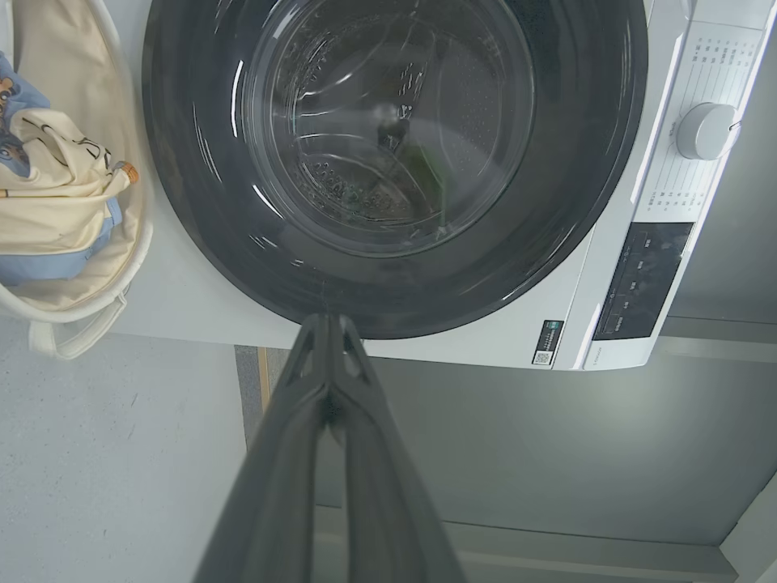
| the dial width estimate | 2 inches. |
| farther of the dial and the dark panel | The dark panel. |
